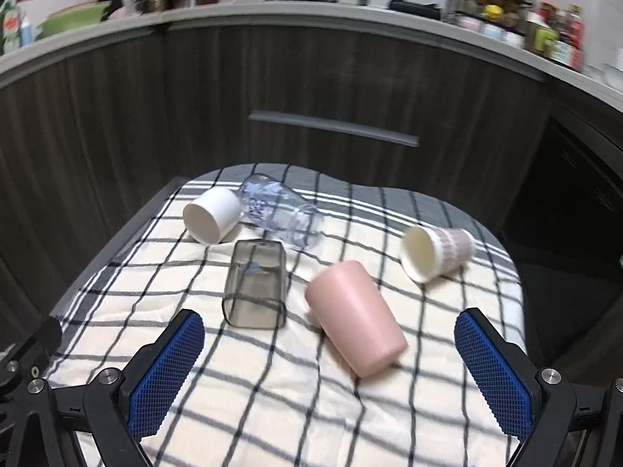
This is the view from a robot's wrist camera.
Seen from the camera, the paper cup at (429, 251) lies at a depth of 14 inches.
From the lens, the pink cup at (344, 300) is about 11 inches away.
